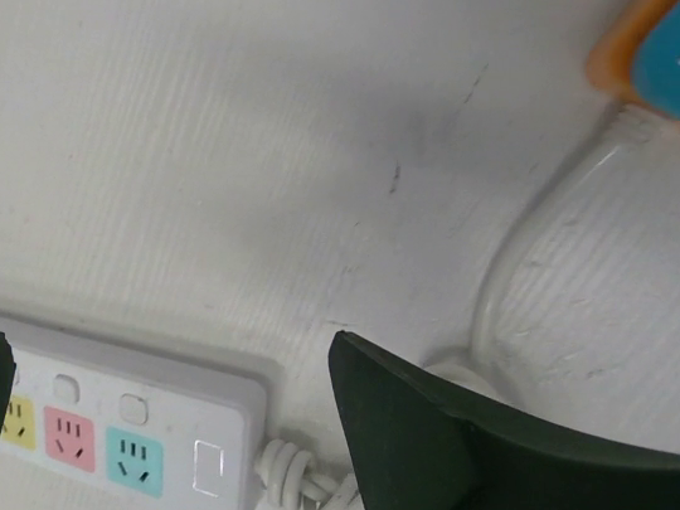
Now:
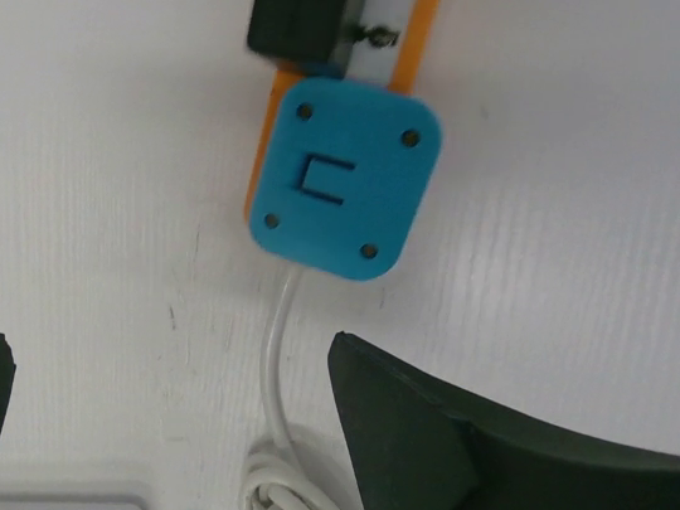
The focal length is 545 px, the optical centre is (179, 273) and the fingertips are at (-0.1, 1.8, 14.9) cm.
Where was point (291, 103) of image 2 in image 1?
out of view
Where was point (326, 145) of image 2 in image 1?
out of view
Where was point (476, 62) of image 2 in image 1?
out of view
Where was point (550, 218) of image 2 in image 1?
out of view
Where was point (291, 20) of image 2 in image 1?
out of view
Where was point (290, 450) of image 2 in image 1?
[488, 368]
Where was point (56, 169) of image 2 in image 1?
out of view
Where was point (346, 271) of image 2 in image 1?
out of view
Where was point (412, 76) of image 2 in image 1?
out of view
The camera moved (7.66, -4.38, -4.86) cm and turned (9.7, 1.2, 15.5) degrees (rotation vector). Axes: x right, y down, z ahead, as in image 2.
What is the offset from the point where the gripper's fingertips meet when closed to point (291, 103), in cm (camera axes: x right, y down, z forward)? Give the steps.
In image 1: out of view, so can't triangulate
Depth by eye ≈ 18.9 cm
Right of the camera = (x - centre x) * depth / focal length = (291 - 179) * 18.9 / 545 = 3.9 cm
Down from the camera = (y - centre y) * depth / focal length = (103 - 273) * 18.9 / 545 = -5.9 cm
Offset = (right, down, depth) - fingertips = (3.9, -5.9, 18.9) - (-0.1, 1.8, 14.9) = (4.0, -7.7, 4.0) cm
Would closing now pinch that exact spot? no
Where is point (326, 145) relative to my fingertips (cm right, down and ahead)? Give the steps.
In image 1: out of view, so can't triangulate
Depth by eye ≈ 18.8 cm
Right of the camera = (x - centre x) * depth / focal length = (326 - 179) * 18.8 / 545 = 5.1 cm
Down from the camera = (y - centre y) * depth / focal length = (145 - 273) * 18.8 / 545 = -4.4 cm
Offset = (right, down, depth) - fingertips = (5.1, -4.4, 18.8) - (-0.1, 1.8, 14.9) = (5.2, -6.2, 3.9) cm
Would closing now pinch that exact spot? no
